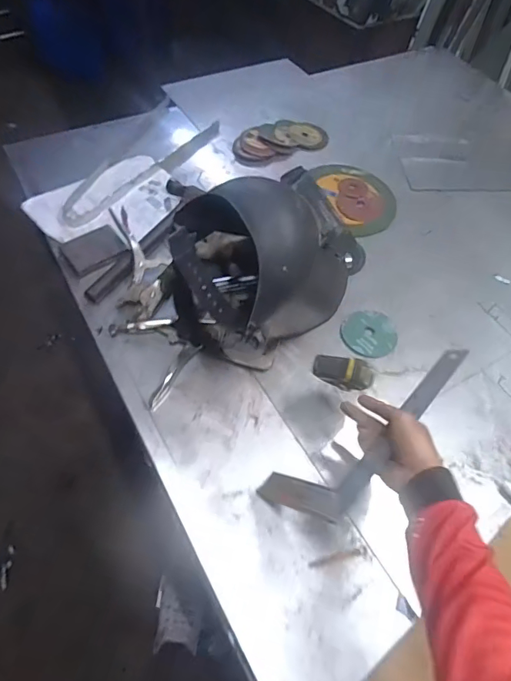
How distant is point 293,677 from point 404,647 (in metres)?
0.129

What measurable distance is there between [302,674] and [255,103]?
111.6 centimetres

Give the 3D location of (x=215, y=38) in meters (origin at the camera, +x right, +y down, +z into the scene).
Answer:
(-0.166, -1.264, 1.957)

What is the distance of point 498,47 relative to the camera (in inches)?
59.68

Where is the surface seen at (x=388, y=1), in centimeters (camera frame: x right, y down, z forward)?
(46.4, -118.7, 163.4)

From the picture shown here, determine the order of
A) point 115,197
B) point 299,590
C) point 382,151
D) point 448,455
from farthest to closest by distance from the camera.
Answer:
point 382,151, point 115,197, point 448,455, point 299,590

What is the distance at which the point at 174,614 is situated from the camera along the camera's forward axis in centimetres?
114.5

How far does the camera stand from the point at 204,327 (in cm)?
74.1

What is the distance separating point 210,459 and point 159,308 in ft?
0.864

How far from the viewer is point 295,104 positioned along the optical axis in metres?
1.138

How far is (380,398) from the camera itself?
70.2 centimetres

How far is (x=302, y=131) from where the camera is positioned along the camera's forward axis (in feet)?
3.441

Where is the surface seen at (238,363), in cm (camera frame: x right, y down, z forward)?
(-2.7, 3.5, 72.7)

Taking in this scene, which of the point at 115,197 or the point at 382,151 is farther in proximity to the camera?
the point at 382,151

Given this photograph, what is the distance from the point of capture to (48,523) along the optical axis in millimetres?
1321

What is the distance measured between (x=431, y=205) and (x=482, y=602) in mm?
790

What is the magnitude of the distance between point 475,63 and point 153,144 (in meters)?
1.252

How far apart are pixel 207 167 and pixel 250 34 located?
4.357ft

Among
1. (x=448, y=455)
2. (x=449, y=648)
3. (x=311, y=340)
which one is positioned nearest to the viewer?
(x=449, y=648)

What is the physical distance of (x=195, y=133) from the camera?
102.1 centimetres

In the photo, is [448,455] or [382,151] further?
[382,151]

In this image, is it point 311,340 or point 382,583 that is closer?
point 382,583

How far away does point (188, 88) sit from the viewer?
1.119 meters
